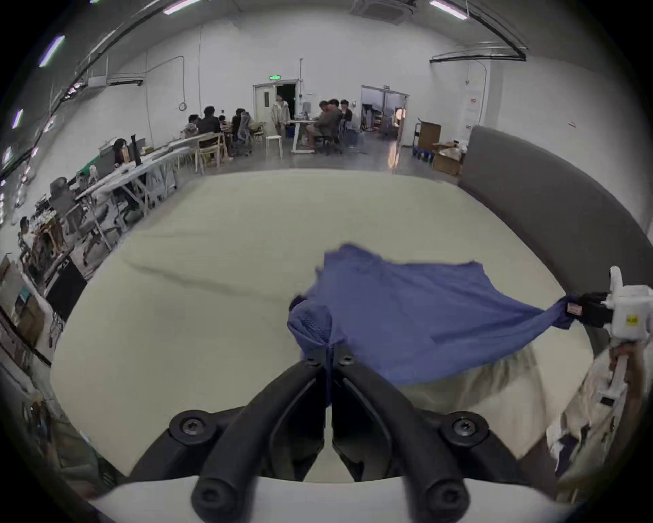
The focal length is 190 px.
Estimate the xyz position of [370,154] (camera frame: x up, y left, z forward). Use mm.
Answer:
(2649, -1073, 4229)

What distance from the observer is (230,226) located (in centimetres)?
60.3

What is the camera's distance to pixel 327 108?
3.178 metres

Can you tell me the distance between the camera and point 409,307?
0.374 metres

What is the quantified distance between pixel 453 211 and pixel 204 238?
3.492 feet

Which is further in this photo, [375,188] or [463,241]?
[375,188]

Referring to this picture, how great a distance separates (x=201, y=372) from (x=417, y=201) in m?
1.002

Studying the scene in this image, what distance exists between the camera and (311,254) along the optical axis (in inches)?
20.04

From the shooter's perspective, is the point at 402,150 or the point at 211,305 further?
the point at 402,150

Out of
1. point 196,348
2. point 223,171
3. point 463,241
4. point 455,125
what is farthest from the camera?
point 455,125

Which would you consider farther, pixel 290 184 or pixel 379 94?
pixel 379 94

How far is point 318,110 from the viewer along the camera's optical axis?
198.23 inches

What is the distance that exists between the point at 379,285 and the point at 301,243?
0.254 metres

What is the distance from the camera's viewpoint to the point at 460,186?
115.1 cm

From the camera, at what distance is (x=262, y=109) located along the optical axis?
15.716 feet

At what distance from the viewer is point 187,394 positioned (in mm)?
222

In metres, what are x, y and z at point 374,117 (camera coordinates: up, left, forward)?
(4.978, -1.637, 5.378)

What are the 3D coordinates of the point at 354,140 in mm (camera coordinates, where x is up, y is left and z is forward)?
(3540, -795, 4904)

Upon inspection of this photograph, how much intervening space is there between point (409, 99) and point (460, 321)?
7.744 metres

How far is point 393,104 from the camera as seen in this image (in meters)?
4.984

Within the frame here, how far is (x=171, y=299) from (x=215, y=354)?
203mm

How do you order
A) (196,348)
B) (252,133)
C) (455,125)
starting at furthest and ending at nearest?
(455,125) > (252,133) > (196,348)

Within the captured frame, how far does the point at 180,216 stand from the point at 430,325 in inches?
37.52
